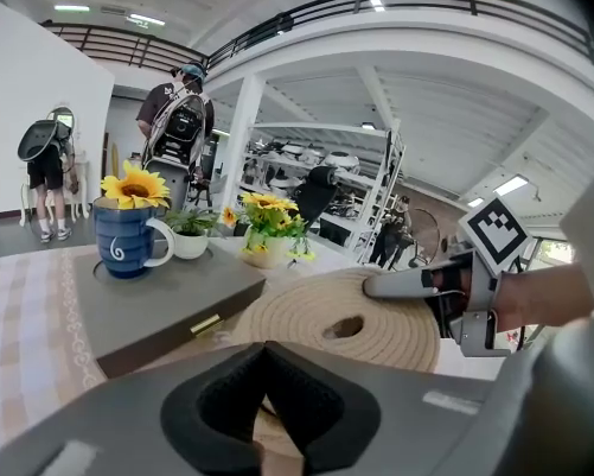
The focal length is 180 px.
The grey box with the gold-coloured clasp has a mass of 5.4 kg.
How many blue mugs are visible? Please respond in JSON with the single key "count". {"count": 1}
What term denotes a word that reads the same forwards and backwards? A palindrome
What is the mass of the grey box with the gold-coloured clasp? The mass of the grey box is 5.4 kg.
Estimate the depth separation of the surface at column 291, row 159 relative to the blue mug at column 128, row 241. [centimeters] No need to be exact. 189 cm
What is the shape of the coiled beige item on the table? The coiled beige item is round.
If you measured straight from the surface at column 257, row 217 to the blue mug at column 128, row 241 with a ruler, what would you get? [centimeters] No need to be exact. 24 cm
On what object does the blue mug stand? The blue mug stands on a flat grey box.
